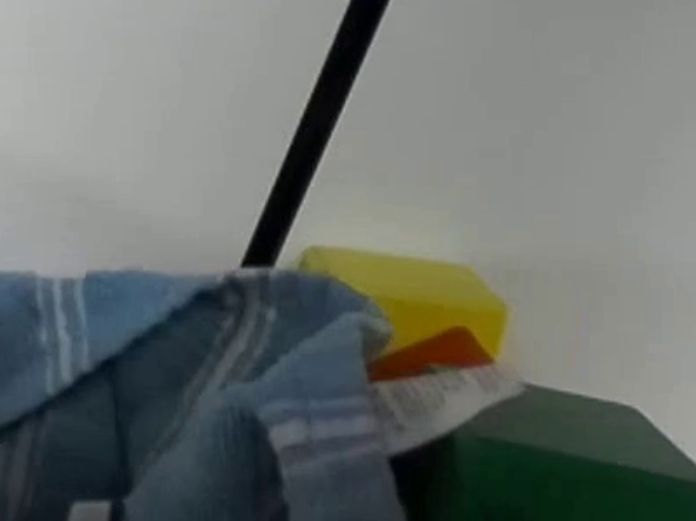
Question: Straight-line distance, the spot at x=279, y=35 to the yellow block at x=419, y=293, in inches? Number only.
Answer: 3.3

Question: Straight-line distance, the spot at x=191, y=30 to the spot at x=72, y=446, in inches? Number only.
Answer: 4.7

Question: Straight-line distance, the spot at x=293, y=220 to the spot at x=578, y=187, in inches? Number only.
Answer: 3.2

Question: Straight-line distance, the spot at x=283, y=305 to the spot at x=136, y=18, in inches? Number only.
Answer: 3.6

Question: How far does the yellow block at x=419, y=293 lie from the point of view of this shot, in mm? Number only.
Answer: 334

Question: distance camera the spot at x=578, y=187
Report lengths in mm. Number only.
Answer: 375

